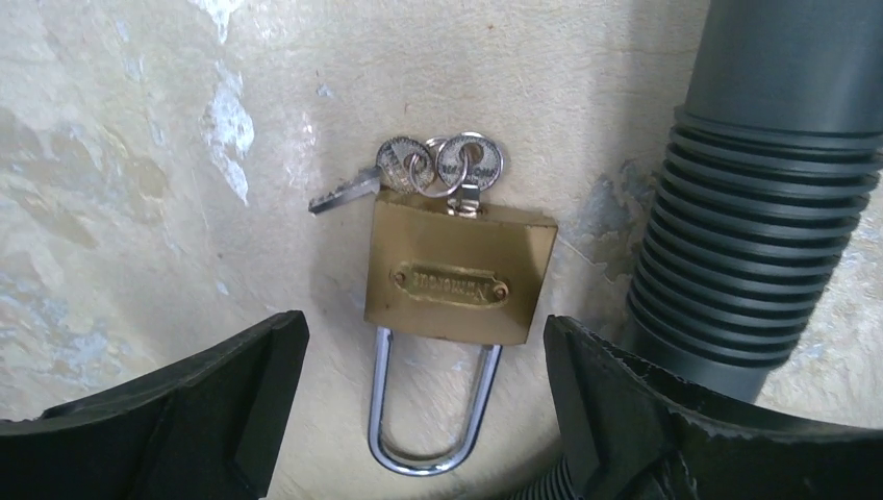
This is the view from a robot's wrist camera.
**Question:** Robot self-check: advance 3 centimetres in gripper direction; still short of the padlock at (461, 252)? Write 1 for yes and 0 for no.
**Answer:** 0

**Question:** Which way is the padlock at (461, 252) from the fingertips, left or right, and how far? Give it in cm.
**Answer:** Right by 1.2 centimetres.

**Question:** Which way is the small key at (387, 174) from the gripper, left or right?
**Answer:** Left.

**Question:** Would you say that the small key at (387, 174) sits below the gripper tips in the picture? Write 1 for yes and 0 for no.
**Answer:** 0.

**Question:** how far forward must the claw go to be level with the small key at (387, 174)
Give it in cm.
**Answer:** 3.5 centimetres.

